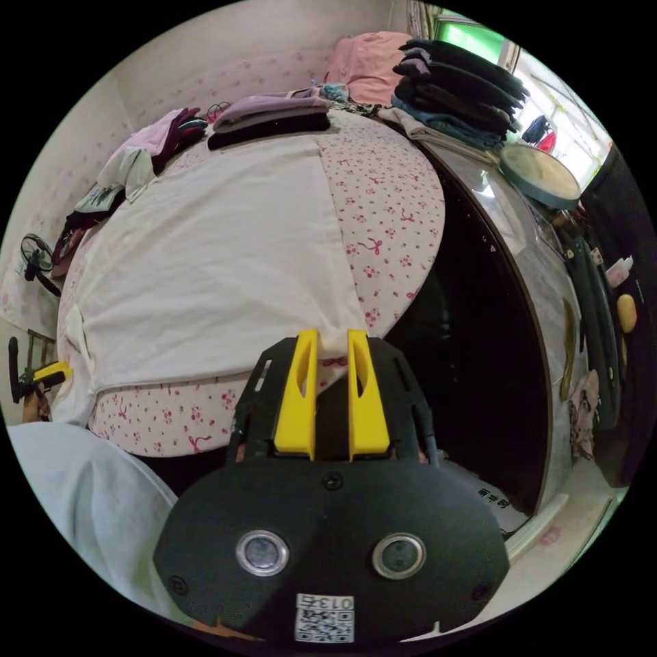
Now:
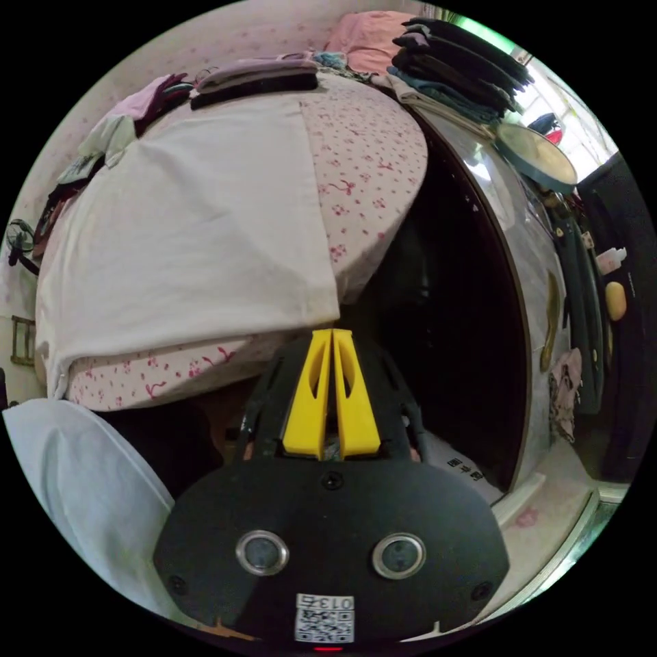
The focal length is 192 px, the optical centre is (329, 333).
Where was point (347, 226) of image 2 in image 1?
[378, 288]
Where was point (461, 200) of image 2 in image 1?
[478, 241]
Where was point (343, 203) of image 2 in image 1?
[373, 264]
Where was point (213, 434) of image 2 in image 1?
hidden
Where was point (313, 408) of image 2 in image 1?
moved
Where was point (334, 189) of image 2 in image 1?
[363, 248]
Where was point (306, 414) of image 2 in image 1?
moved
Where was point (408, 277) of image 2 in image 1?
[428, 312]
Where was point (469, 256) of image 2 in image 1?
[488, 294]
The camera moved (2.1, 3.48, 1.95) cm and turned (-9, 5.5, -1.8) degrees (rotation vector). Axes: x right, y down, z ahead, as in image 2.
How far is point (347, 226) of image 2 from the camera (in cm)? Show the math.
Match in image 1: (378, 288)
Lens distortion: too large to triangulate
Depth ≈ 20.0 cm
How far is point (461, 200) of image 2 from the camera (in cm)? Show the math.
Match in image 1: (478, 241)
Lens distortion: too large to triangulate
Depth ≈ 27.8 cm
